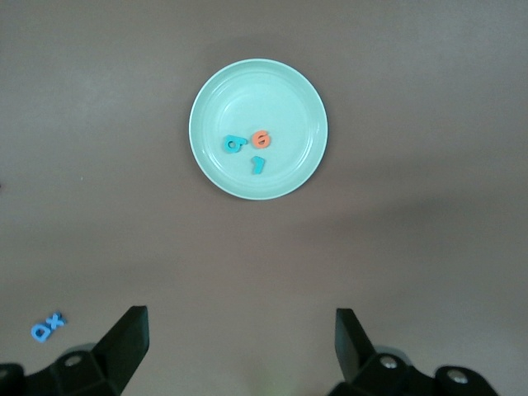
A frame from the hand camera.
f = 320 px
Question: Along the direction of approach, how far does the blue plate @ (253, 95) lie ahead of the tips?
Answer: 32.2 cm.

